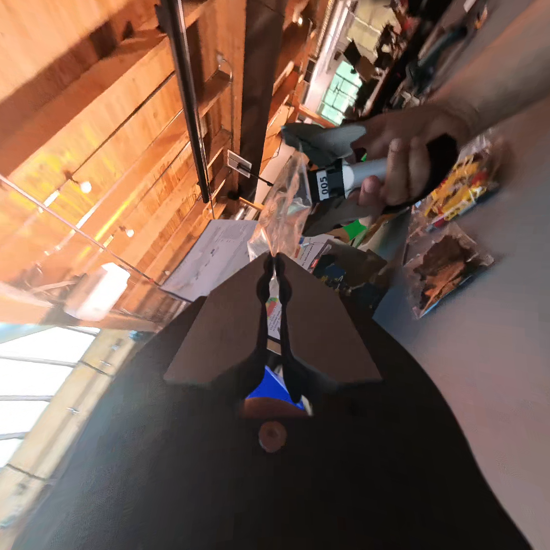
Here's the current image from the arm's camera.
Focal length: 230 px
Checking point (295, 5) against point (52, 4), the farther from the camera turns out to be point (295, 5).
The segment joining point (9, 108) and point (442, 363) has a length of three hundred thirty-one centimetres.
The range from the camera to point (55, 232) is two hundred eighty-seven centimetres.
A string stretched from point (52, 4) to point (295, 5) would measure four hundred seventy-three centimetres.
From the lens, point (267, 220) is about fourteen centimetres away.
